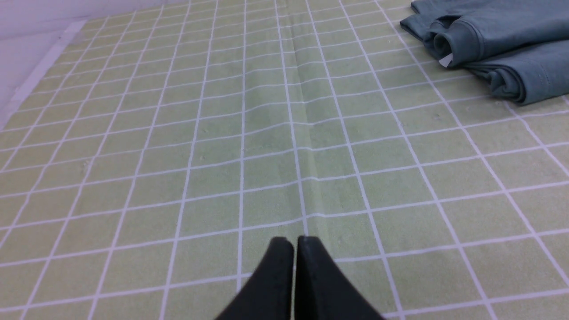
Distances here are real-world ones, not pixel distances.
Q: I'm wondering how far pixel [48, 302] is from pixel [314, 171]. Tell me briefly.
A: 20.9 centimeters
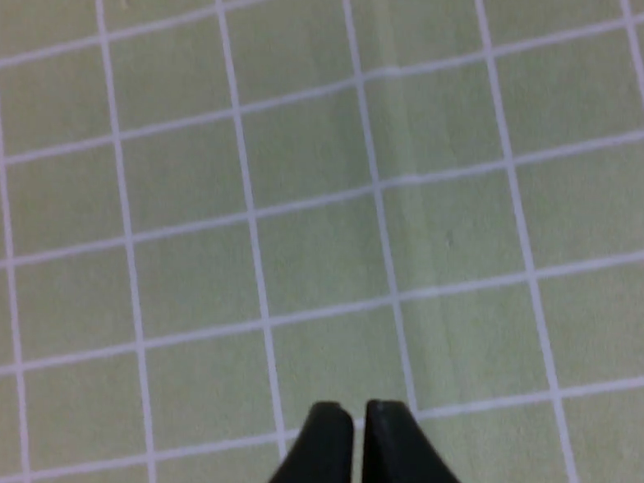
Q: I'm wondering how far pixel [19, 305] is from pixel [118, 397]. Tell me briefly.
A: 5.4 centimeters
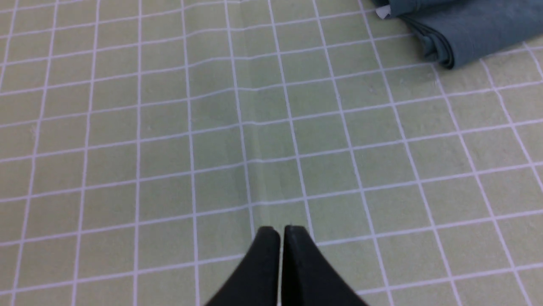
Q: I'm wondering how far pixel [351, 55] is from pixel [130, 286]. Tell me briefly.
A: 28.9 centimeters
